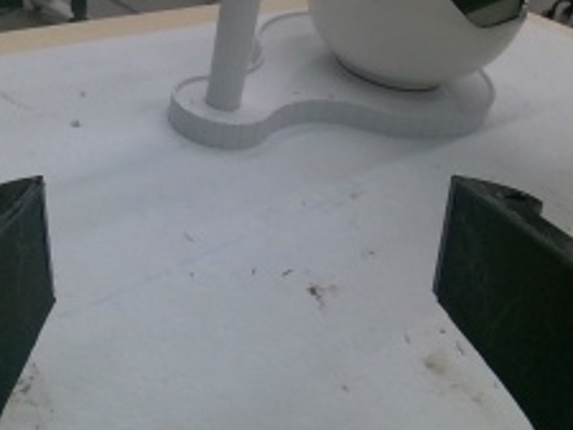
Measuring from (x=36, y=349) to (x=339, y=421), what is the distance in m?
0.10

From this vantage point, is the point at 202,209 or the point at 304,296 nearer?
the point at 304,296

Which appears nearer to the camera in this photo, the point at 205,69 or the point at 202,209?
the point at 202,209

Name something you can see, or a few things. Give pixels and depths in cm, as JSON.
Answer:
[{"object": "bowl", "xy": [401, 21], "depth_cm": 32.2}]

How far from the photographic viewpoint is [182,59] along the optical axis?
0.37m

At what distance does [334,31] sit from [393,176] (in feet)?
0.33

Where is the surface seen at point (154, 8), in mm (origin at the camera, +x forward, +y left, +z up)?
(2148, 531, 828)

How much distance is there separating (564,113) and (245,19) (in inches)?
10.79

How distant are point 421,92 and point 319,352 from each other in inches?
8.92

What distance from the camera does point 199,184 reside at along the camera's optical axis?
26.9cm

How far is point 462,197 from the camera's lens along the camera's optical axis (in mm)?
107

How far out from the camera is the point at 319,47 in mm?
406

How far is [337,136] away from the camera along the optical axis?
0.34m

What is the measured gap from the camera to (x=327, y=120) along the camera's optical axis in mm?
345

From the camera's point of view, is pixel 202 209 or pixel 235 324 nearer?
pixel 235 324

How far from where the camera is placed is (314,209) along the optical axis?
0.28 meters

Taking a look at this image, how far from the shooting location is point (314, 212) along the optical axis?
0.27 m

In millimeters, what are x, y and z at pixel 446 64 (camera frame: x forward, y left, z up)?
(344, -93, 89)
